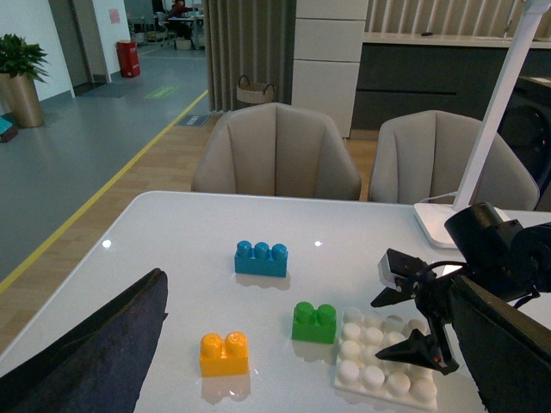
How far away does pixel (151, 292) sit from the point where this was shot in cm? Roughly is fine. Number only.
9
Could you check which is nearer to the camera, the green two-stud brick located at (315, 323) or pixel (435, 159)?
green two-stud brick located at (315, 323)
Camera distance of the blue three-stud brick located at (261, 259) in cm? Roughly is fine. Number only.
61
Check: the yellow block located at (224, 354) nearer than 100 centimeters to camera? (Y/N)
Y.
